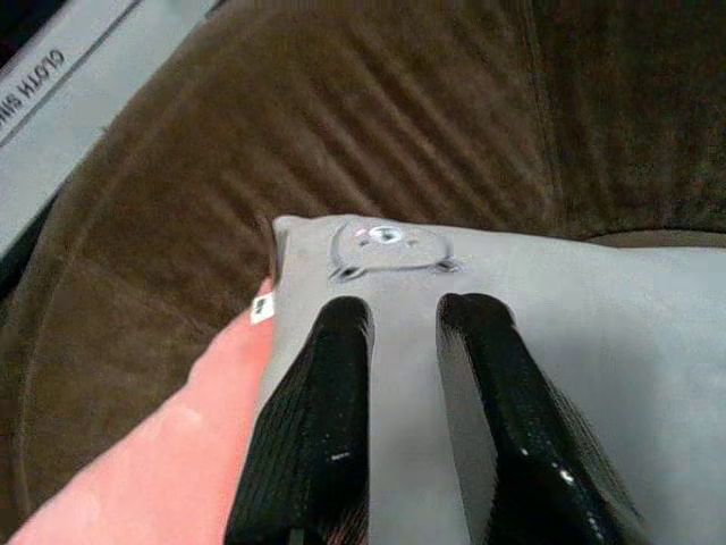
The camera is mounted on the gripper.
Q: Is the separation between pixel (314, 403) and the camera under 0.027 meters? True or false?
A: False.
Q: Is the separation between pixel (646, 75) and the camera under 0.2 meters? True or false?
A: False.
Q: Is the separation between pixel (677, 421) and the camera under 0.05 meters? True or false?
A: False.
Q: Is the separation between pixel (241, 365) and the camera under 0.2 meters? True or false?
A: False.
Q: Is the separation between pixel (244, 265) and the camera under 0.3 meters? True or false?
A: False.
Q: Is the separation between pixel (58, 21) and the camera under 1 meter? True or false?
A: True.
